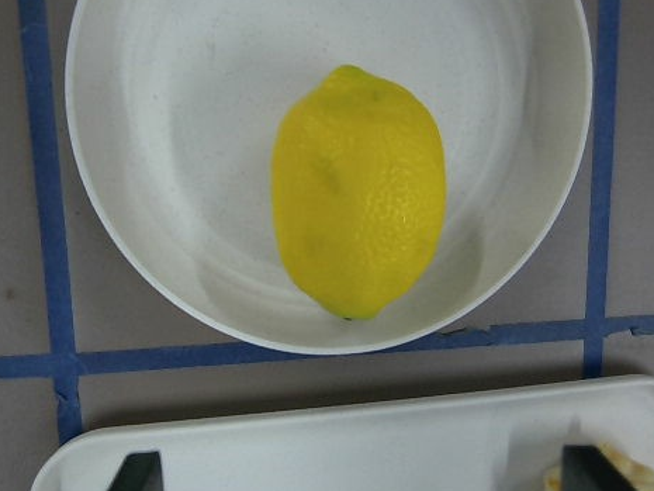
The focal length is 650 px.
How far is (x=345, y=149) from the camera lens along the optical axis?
20.7 centimetres

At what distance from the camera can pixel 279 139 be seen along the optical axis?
0.744 ft

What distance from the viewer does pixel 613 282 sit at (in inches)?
11.92

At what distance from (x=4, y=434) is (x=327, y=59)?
0.206m

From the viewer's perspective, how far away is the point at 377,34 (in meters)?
0.259

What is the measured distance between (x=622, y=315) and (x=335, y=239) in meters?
0.168

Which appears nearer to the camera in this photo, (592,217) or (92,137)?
(92,137)

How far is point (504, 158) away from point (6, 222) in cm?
20.5

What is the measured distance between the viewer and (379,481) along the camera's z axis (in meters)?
0.304

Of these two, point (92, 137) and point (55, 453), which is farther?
point (55, 453)

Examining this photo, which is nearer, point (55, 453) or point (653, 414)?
point (55, 453)

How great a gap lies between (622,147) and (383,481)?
186 millimetres

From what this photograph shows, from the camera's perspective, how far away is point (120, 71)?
0.242 metres

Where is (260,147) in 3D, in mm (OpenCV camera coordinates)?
(-27, -40, 261)

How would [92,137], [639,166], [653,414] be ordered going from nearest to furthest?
[92,137] < [639,166] < [653,414]

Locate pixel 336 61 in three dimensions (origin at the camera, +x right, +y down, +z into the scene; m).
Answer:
(0.004, -0.074, 0.259)

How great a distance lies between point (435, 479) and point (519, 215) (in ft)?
0.427

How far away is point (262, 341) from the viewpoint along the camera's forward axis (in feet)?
0.828

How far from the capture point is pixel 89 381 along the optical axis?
0.274 metres

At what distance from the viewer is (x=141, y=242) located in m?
0.246

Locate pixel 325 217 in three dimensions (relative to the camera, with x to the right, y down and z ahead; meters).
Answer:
(0.000, -0.009, 0.213)

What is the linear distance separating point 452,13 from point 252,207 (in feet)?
0.371

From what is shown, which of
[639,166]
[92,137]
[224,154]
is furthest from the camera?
[639,166]
